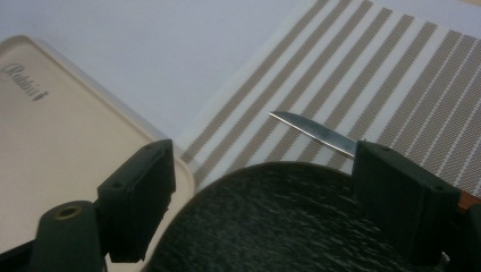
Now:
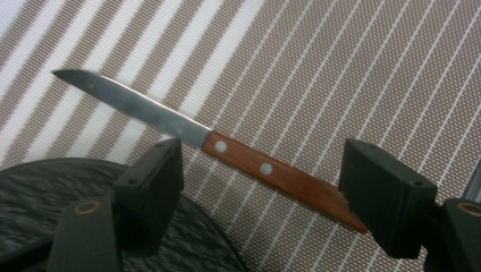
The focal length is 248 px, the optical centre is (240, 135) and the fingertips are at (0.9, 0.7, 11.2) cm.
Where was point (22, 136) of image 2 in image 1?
[246, 151]
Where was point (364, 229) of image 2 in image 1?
out of view
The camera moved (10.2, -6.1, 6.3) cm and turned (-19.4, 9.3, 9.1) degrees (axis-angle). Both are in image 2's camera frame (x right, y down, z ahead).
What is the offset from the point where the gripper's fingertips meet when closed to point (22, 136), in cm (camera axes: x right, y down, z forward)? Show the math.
Same point in image 1: (246, 151)
Lens distortion: small
Corrected for the turn = (246, 151) rotated by (19.4, -9.3, -9.1) degrees = (200, 67)
Parallax in x = 200 − 22 = 178 px
Pixels from centre = 200 − 240 = -40 px
Depth = (focal length × move right − pixels from centre × move ahead) ÷ parallax = (248 × 10.2 − (-40) × 6.3) ÷ 178 = (2529.6 − (-252)) ÷ 178 = 2781.6 ÷ 178 = 15.6 cm
Right of the camera ≈ -13.9 cm
Down from the camera ≈ 0.0 cm
From the fingertips = (right, down, depth) − fingertips = (-13.9, 0.0, 15.6) − (0.9, 0.7, 11.2) = (-14.8, -0.7, 4.4) cm
Between the fingers? no
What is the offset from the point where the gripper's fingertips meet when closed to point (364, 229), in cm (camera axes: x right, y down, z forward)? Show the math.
Same point in image 1: out of view, so can't triangulate
Depth ≈ 13.4 cm
Right of the camera = (x − centre x) × depth ÷ focal length = (364 − 240) × 13.4 ÷ 248 = 6.7 cm
Down from the camera = (y − centre y) × depth ÷ focal length = (229 − 135) × 13.4 ÷ 248 = 5.1 cm
From the fingertips = (right, down, depth) − fingertips = (6.7, 5.1, 13.4) − (0.9, 0.7, 11.2) = (5.8, 4.4, 2.2) cm
Between the fingers? no
